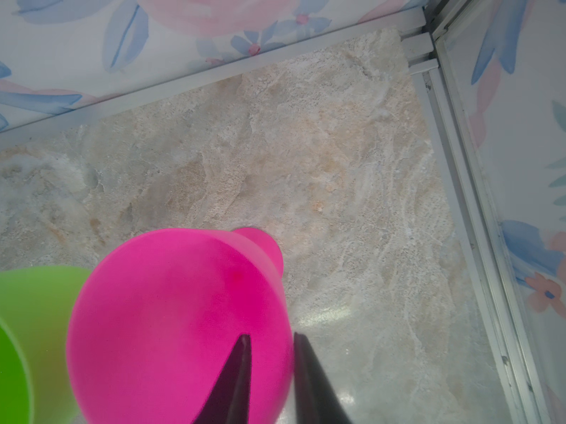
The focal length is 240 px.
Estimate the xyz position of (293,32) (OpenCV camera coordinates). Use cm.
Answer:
(1.0, -18.3, 25.9)

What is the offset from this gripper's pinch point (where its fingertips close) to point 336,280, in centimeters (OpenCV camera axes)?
(6.1, 1.7, 15.7)

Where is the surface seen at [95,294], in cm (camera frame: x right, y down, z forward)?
(-6.8, 2.8, 8.2)

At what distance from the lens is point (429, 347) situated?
0.824 feet

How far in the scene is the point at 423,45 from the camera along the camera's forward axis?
10.92 inches

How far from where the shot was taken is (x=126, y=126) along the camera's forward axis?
0.251 m

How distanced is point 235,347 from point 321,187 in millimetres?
193

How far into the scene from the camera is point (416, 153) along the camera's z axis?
0.841 ft

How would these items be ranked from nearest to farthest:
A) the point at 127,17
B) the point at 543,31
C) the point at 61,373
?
the point at 61,373, the point at 127,17, the point at 543,31

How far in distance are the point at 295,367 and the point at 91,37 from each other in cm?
28.1

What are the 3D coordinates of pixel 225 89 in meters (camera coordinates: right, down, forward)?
(-0.063, -0.124, 0.254)

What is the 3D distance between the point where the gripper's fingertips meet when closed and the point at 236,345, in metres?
0.017

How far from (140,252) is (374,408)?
280 millimetres

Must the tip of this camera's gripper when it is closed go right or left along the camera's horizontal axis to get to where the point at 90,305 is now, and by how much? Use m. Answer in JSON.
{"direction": "left", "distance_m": 0.064}

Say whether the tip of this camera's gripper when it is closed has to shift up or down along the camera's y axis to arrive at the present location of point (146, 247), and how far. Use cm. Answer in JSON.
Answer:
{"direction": "up", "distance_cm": 3.8}

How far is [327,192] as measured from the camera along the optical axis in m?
0.254

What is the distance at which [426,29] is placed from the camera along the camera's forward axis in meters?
0.281

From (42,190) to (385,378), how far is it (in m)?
0.411

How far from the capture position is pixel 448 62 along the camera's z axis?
0.284 meters

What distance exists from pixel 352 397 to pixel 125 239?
0.283 m

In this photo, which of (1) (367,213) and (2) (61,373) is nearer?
(2) (61,373)

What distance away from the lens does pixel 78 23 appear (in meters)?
0.183

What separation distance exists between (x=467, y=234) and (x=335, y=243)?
0.489ft

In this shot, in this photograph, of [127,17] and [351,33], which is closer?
[127,17]

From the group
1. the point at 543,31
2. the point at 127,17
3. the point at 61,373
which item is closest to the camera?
the point at 61,373

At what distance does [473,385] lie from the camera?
25.1 centimetres

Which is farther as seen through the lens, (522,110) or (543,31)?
(522,110)
